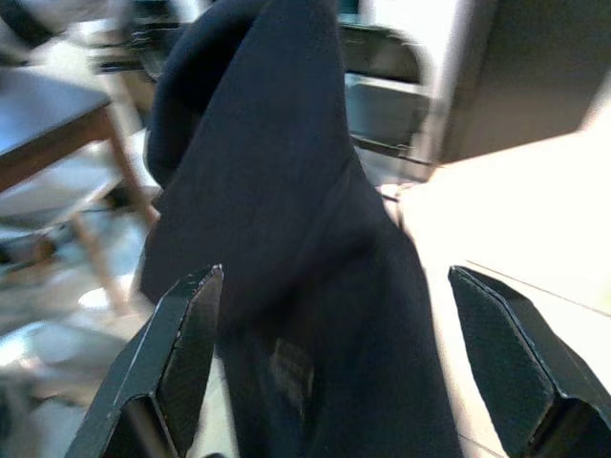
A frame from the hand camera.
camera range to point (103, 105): 29.9 inches
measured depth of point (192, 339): 3.1 inches
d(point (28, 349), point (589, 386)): 19.6 inches
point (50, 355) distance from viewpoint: 16.3 inches
